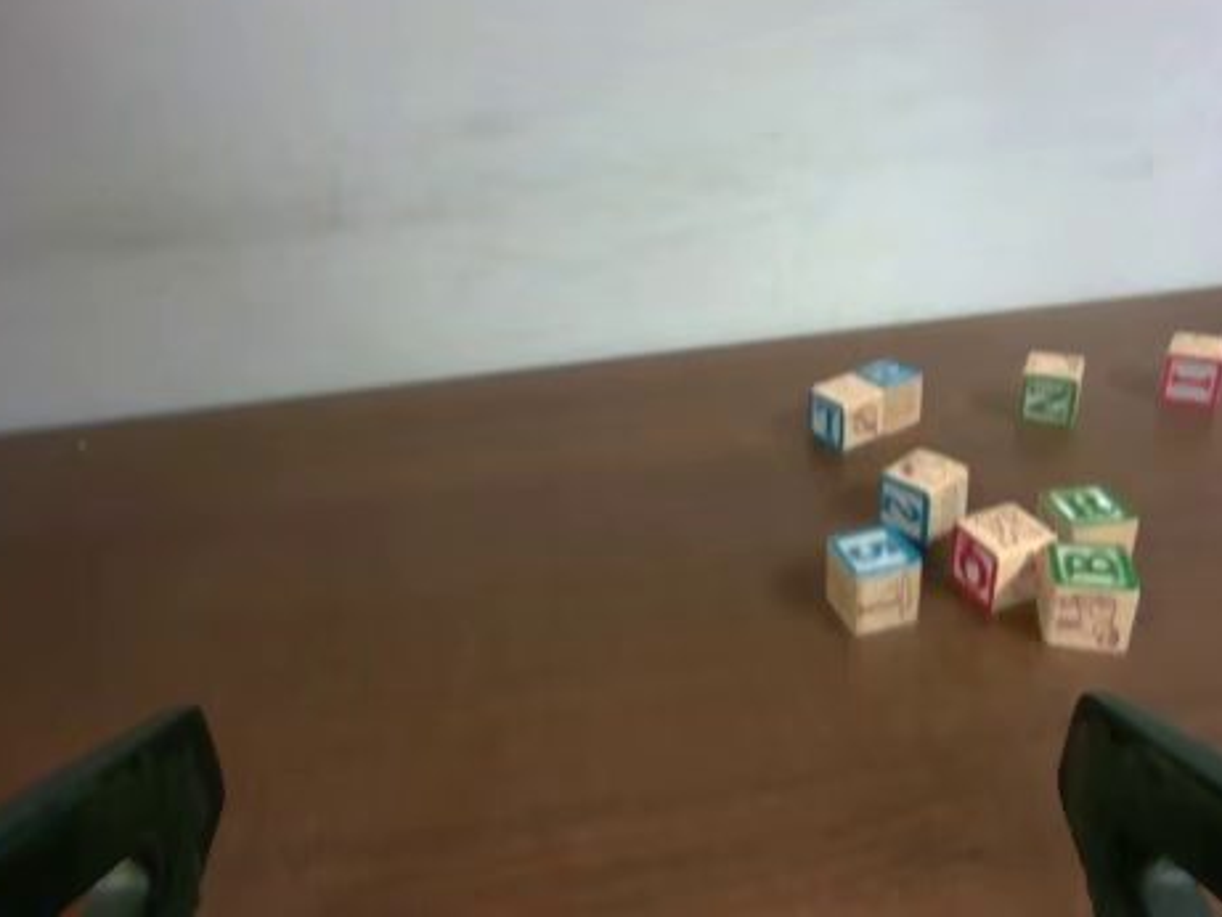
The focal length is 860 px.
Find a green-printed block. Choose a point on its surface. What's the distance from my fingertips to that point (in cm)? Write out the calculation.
Where the fingertips would meet: at (637, 746), depth ≈ 9.5 cm
Green-printed block: at (1088, 568), depth ≈ 33.9 cm
Ahead = object depth − fingertip depth = 33.9 − 9.5 = 24.4 cm
Right of the fingertips ≈ 17.6 cm
Down from the fingertips ≈ 1.7 cm
Straight-line distance = √(ahead² + right² + down²) = √(24.4² + 17.6² + 1.7²) = 30.1 cm
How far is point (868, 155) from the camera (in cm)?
58.9
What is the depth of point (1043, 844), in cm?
27.1
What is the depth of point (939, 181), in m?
0.601
